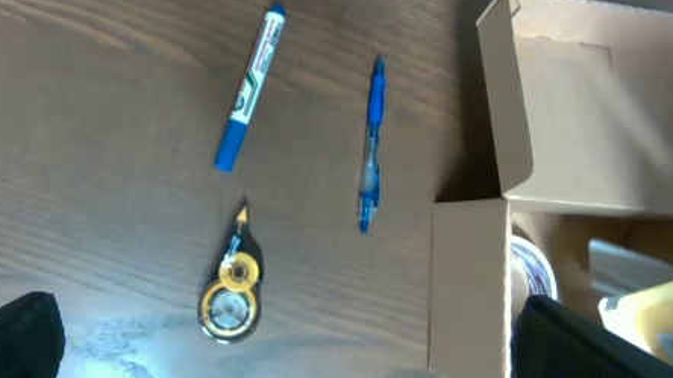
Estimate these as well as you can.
**Question:** what sideways move puts the gripper in line with the box at [625, 85]?
**Answer:** Right 24.6 centimetres

**Question:** Estimate depth: the blue marker at [235, 131].
**Answer:** Around 37.8 centimetres

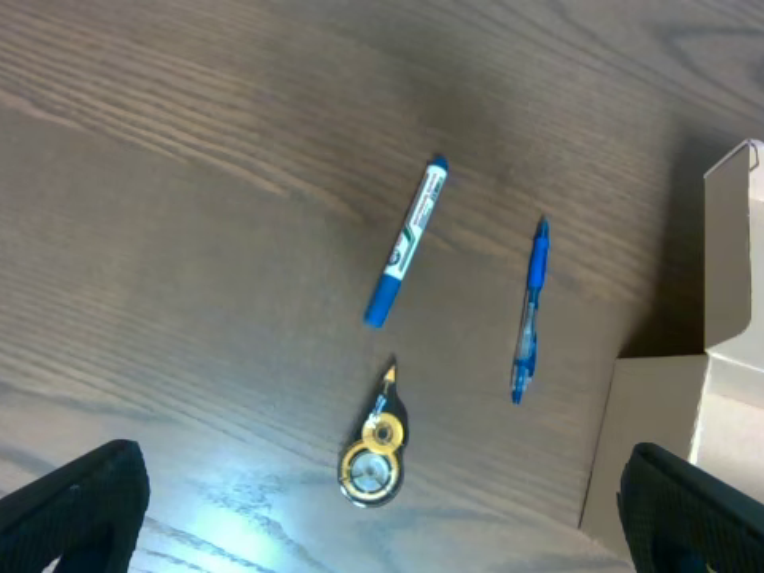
**Question:** what sideways move puts the gripper in line with the box at [742, 405]?
**Answer:** Right 28.8 centimetres

**Question:** Estimate depth: the blue marker at [381, 301].
**Answer:** Around 38.1 centimetres

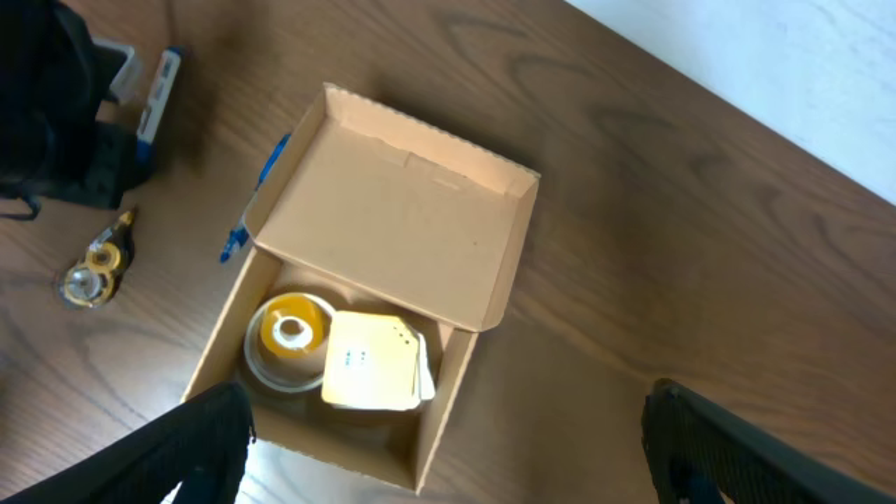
**Question:** what sideways move puts the gripper in line with the blue pen at [231, 249]?
**Answer:** Left 20.8 centimetres

**Question:** Estimate depth: the blue pen at [231, 249].
**Answer:** Around 43.9 centimetres

